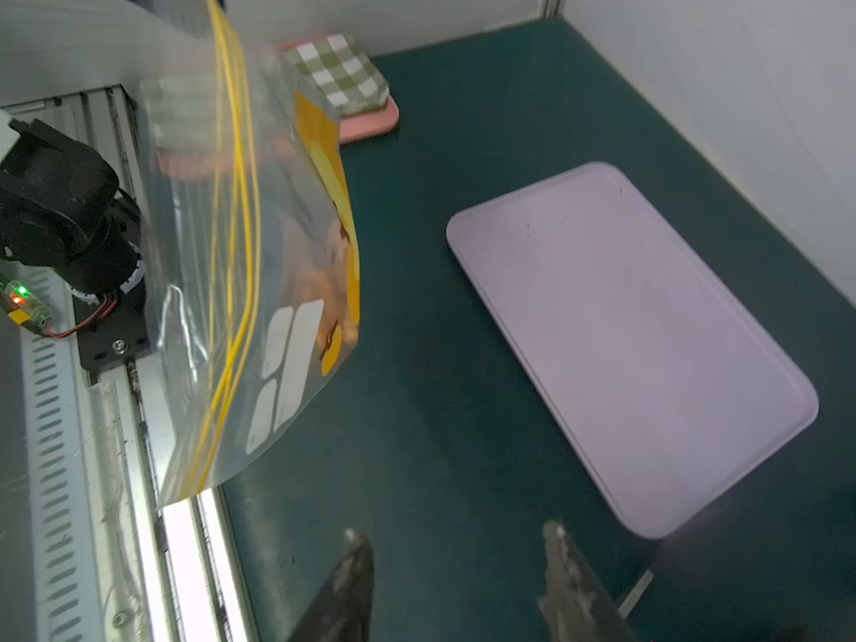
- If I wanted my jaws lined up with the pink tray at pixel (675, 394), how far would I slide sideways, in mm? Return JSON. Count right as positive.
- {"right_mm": 227}
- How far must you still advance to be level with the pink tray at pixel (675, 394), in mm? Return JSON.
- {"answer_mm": 310}
